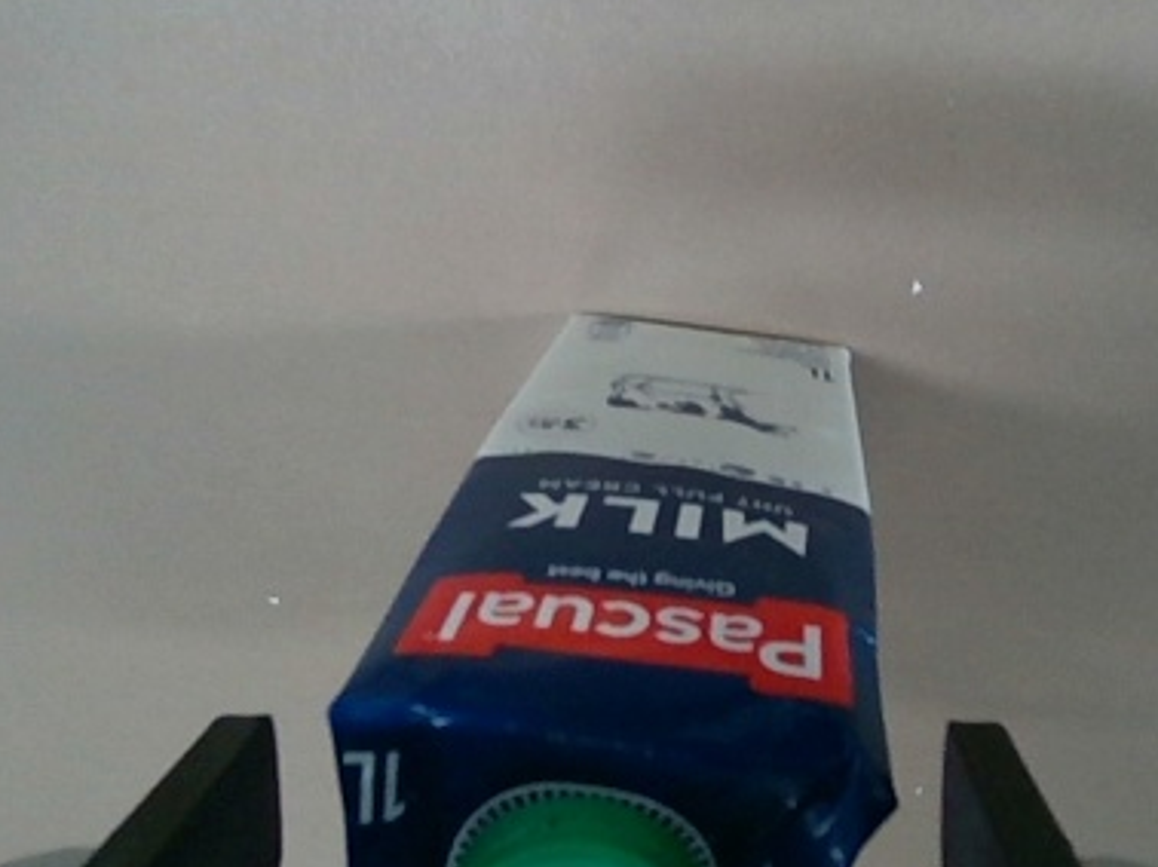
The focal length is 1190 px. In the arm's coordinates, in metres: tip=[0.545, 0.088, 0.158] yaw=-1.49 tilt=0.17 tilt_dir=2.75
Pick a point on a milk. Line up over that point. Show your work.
Milk: at (647, 614)
Where the gripper would land: (609, 796)
Offset right in the image ≈ 0.005 m
Offset up in the image ≈ 0.026 m
Image right, in the arm's axes = (cos(yaw), sin(yaw)) = (cos(-1.49), sin(-1.49)) = (0.081, -0.997)
Image up, in the arm's axes = (-sin(yaw), cos(yaw)) = (0.997, 0.081)
Move = offset right · image right + offset up · image up = 0.005 · (0.081, -0.997) + 0.026 · (0.997, 0.081) = (0.026, -0.003) m
Goal = tip + move = (0.545, 0.088) + (0.026, -0.003) = (0.571, 0.085) m
Length of the move = √(0.026² + (-0.003)²) = 0.026 m
Lined up before moving (within 0.02 m)? 0.026 ≥ 0.02, so no
